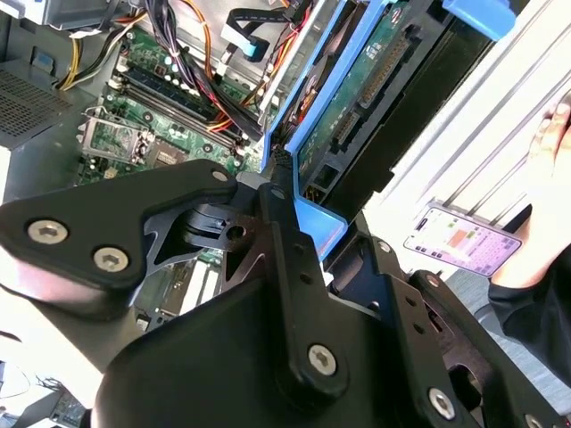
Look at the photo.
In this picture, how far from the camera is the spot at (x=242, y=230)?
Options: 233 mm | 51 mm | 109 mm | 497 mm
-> 109 mm
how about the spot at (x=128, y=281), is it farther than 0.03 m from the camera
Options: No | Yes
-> Yes
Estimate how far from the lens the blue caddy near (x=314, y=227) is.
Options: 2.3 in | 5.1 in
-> 5.1 in
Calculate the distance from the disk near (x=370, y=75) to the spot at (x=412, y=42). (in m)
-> 0.016 m
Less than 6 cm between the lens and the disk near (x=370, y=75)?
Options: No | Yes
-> No
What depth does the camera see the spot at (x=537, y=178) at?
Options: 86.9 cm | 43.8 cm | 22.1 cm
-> 43.8 cm
